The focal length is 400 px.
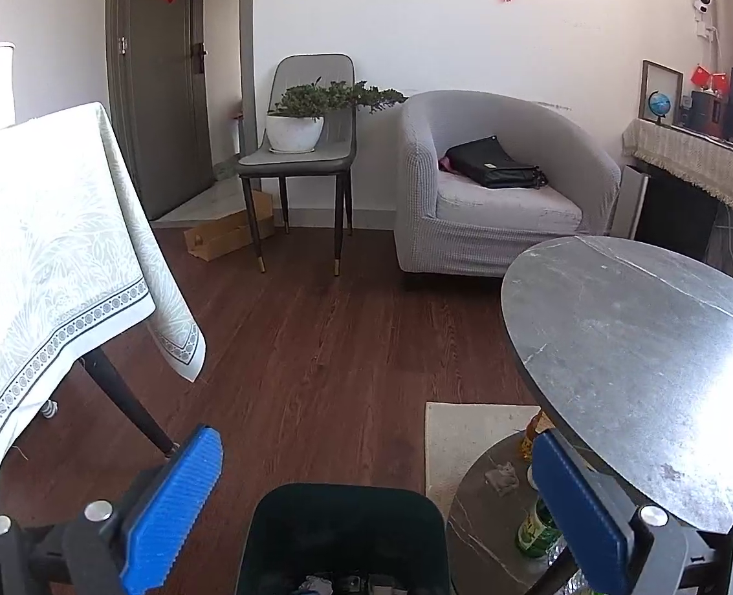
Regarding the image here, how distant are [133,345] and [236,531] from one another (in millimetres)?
756

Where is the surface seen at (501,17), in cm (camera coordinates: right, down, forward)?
(55.9, -119.4, 129.9)

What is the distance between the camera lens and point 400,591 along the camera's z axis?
52.0 cm

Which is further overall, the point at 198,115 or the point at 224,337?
the point at 198,115

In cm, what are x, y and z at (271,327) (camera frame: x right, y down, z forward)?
(-29.3, 9.0, 120.0)

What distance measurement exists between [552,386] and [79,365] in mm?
1299

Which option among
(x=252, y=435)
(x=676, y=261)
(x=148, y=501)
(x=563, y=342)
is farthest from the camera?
(x=252, y=435)

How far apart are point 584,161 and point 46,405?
5.807ft

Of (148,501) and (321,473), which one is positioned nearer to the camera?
(148,501)

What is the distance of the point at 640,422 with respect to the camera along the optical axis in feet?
0.692

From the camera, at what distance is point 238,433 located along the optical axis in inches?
33.05

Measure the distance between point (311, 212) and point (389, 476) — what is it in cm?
139.2

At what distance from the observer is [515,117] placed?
1.401m

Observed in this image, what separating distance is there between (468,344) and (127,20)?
7.715 feet

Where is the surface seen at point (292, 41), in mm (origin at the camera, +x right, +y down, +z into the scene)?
(-327, -1128, 1458)

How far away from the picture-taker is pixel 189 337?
554mm

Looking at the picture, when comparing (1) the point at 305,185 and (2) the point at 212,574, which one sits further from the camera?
(1) the point at 305,185

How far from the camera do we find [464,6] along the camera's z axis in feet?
4.271

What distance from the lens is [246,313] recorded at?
1.271m

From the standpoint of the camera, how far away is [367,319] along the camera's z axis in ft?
4.049

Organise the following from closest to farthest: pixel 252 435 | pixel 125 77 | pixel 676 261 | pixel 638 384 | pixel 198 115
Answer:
pixel 638 384 → pixel 676 261 → pixel 252 435 → pixel 125 77 → pixel 198 115

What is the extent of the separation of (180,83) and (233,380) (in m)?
2.155

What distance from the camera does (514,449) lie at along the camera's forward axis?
638 millimetres
